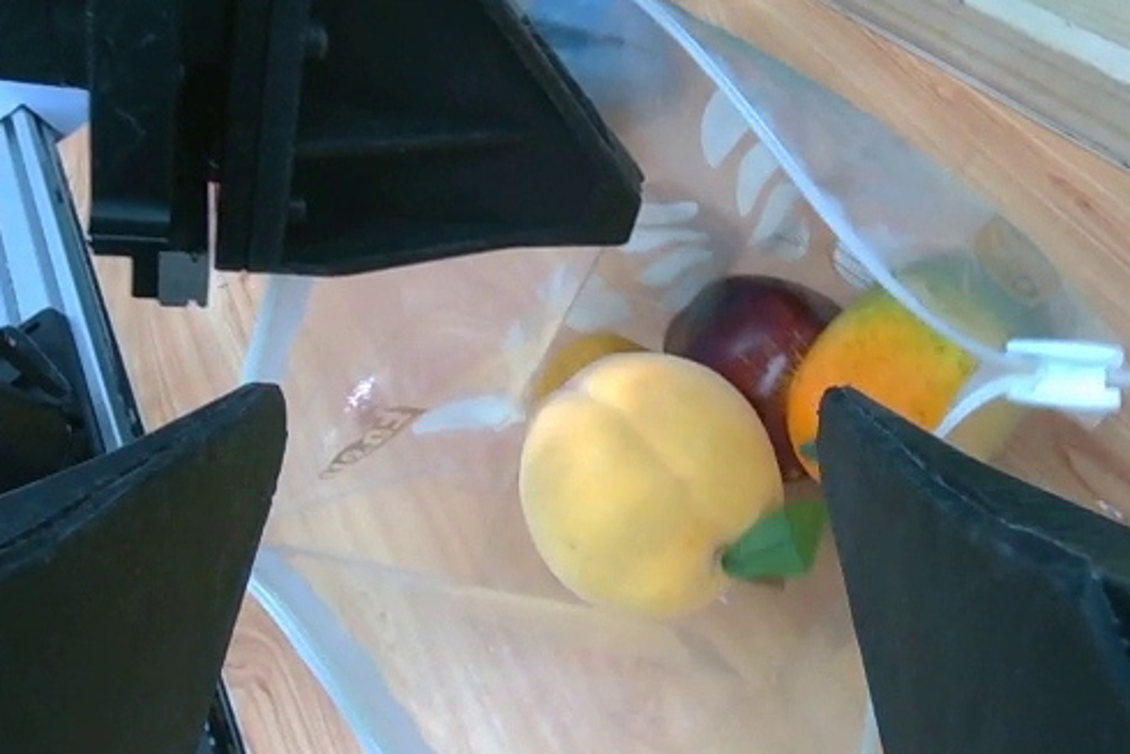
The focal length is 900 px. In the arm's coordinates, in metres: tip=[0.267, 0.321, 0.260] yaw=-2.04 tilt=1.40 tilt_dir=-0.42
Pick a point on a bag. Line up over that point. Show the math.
Bag: pixel (547, 713)
Spot straight below the gripper: (689, 585)
Offset right in the image ≈ -0.078 m
Offset up in the image ≈ -0.025 m
Image right, in the arm's axes = (cos(yaw), sin(yaw)) = (cos(-2.04), sin(-2.04)) = (-0.452, -0.892)
Image up, in the arm's axes = (-sin(yaw), cos(yaw)) = (0.892, -0.452)
Move = offset right * image right + offset up * image up = -0.078 * (-0.452, -0.892) + (-0.025) * (0.892, -0.452) = (0.013, 0.081) m
New position = tip + move = (0.267, 0.321) + (0.013, 0.081) = (0.280, 0.402) m
Length of the move = sqrt(0.013^2 + 0.081^2) = 0.082 m
Lined up before moving (within 0.02 m)? 0.082 >= 0.02, so no
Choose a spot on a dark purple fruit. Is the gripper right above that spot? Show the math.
Dark purple fruit: pixel (762, 340)
Spot straight below the gripper: (689, 585)
Offset right in the image ≈ 0.029 m
Offset up in the image ≈ 0.075 m
Image right, in the arm's axes = (cos(yaw), sin(yaw)) = (cos(-2.04), sin(-2.04)) = (-0.452, -0.892)
Image up, in the arm's axes = (-sin(yaw), cos(yaw)) = (0.892, -0.452)
Move = offset right * image right + offset up * image up = 0.029 * (-0.452, -0.892) + 0.075 * (0.892, -0.452) = (0.054, -0.060) m
New position = tip + move = (0.267, 0.321) + (0.054, -0.060) = (0.321, 0.261) m
Length of the move = sqrt(0.054^2 + (-0.060)^2) = 0.081 m
Lined up (within 0.02 m)? 0.081 >= 0.02, so no
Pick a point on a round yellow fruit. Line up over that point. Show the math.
Round yellow fruit: pixel (649, 480)
Spot straight below the gripper: (689, 585)
Offset right in the image ≈ -0.006 m
Offset up in the image ≈ 0.024 m
Image right, in the arm's axes = (cos(yaw), sin(yaw)) = (cos(-2.04), sin(-2.04)) = (-0.452, -0.892)
Image up, in the arm's axes = (-sin(yaw), cos(yaw)) = (0.892, -0.452)
Move = offset right * image right + offset up * image up = -0.006 * (-0.452, -0.892) + 0.024 * (0.892, -0.452) = (0.024, -0.005) m
New position = tip + move = (0.267, 0.321) + (0.024, -0.005) = (0.291, 0.316) m
Length of the move = sqrt(0.024^2 + (-0.005)^2) = 0.025 m
Lined up before moving (within 0.02 m)? 0.025 >= 0.02, so no
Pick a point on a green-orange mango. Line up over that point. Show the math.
Green-orange mango: pixel (905, 356)
Spot straight below the gripper: (689, 585)
Offset right in the image ≈ 0.070 m
Offset up in the image ≈ 0.056 m
Image right, in the arm's axes = (cos(yaw), sin(yaw)) = (cos(-2.04), sin(-2.04)) = (-0.452, -0.892)
Image up, in the arm's axes = (-sin(yaw), cos(yaw)) = (0.892, -0.452)
Move = offset right * image right + offset up * image up = 0.070 * (-0.452, -0.892) + 0.056 * (0.892, -0.452) = (0.018, -0.088) m
New position = tip + move = (0.267, 0.321) + (0.018, -0.088) = (0.285, 0.233) m
Length of the move = sqrt(0.018^2 + (-0.088)^2) = 0.090 m
Lined up before moving (within 0.02 m)? 0.090 >= 0.02, so no
